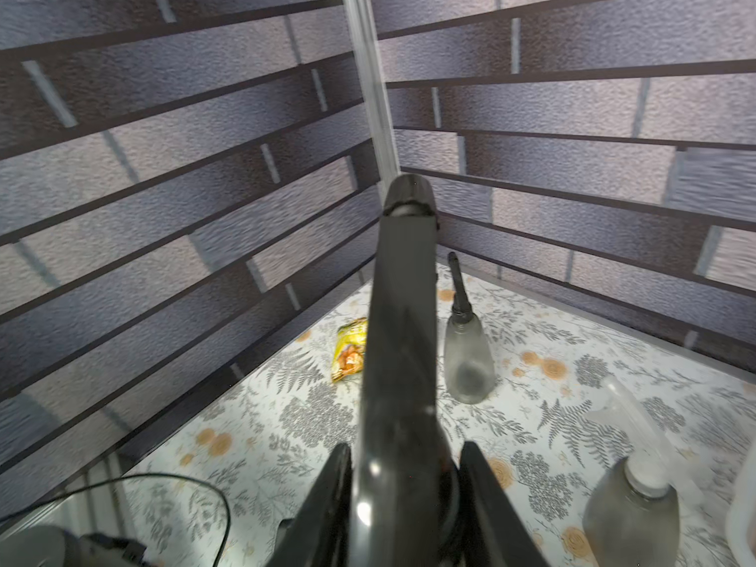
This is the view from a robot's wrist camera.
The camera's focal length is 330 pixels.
Turn the photo upside down with a half-turn. Is the translucent white nozzle @ [657, 468] then to the left or right of the black spray nozzle @ [462, 313]? -> left
Sorting the translucent white nozzle @ [657, 468] and the black spray nozzle @ [462, 313] by pixel x in ascending order, which comes first, the black spray nozzle @ [462, 313] or the translucent white nozzle @ [657, 468]? -> the black spray nozzle
Using a depth slice that isolates whichever of the translucent white nozzle @ [657, 468] and the black spray nozzle @ [462, 313] is nearer, would the slice contain the black spray nozzle @ [462, 313]? -> no
